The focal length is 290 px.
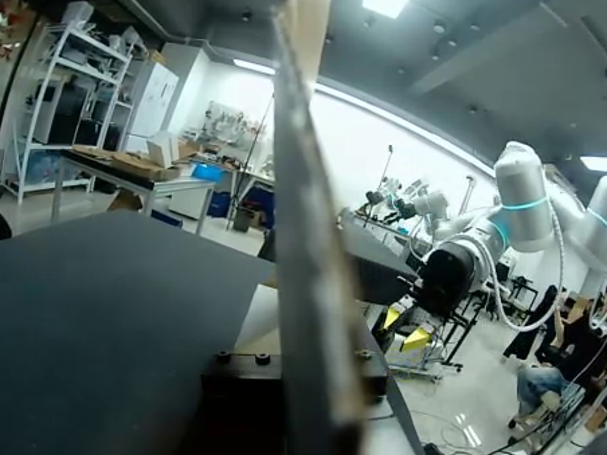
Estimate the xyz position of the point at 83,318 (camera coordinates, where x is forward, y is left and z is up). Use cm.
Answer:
(25.9, 27.1, -11.4)

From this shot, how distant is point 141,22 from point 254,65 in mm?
2036

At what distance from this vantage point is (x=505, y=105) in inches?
131.51

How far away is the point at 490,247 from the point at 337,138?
171.86 inches

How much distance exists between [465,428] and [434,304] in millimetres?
1608

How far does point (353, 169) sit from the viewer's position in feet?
15.08

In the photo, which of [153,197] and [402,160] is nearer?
[153,197]

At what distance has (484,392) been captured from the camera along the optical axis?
5.324 ft

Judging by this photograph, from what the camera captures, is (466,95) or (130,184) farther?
(466,95)

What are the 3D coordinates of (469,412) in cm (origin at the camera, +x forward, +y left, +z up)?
(136.1, -113.6, -124.6)

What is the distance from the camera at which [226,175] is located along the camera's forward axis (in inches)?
161.60

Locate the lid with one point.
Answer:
[309,234]

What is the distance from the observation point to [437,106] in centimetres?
430.1

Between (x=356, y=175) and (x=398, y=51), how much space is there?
7.086ft

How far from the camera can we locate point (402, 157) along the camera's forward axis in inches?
182.76

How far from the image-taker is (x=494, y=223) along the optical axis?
0.46m

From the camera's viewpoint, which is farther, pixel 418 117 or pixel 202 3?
pixel 418 117

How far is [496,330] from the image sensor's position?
3.22 meters
